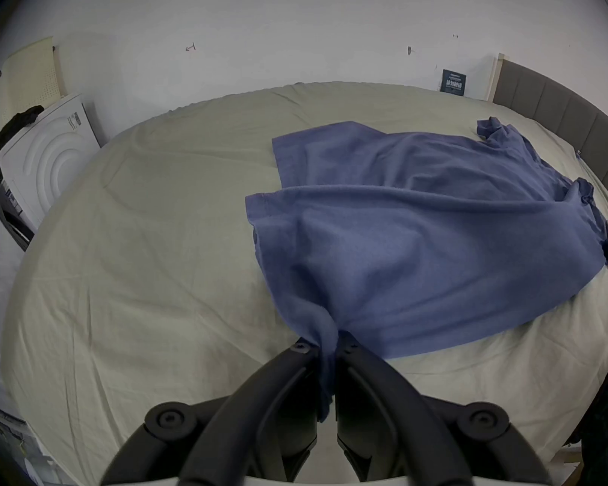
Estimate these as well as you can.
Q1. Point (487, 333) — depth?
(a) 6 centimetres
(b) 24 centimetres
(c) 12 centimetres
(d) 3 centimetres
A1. c

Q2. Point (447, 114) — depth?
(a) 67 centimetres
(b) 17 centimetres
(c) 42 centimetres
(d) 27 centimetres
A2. c

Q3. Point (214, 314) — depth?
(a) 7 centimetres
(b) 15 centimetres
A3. b

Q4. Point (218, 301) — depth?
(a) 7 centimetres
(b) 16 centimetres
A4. b

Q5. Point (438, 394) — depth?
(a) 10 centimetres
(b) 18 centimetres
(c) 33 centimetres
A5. a

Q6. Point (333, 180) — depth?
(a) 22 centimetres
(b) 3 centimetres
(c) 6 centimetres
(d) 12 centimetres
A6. a

